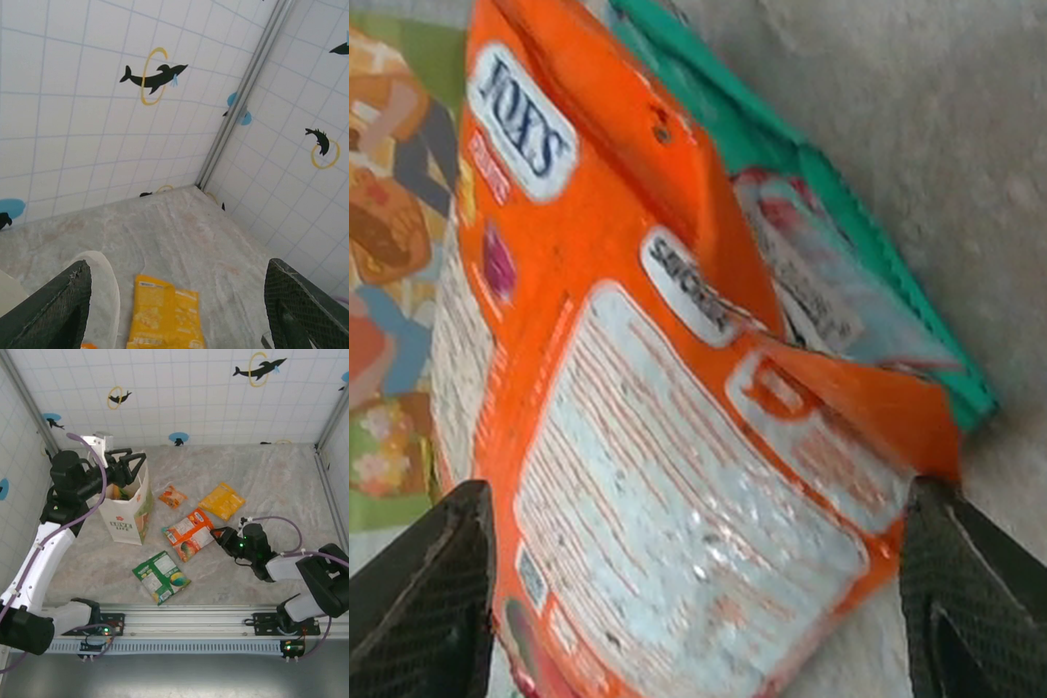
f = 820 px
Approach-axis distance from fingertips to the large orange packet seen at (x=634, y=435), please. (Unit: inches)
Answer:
Approximately 1 inch
